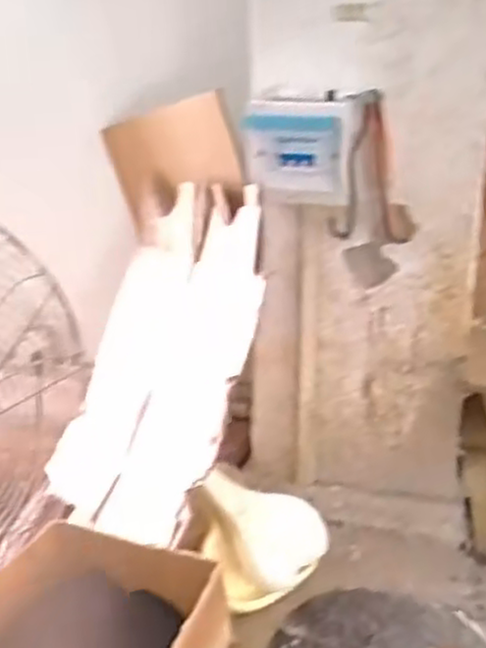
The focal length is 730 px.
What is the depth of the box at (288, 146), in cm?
99.7
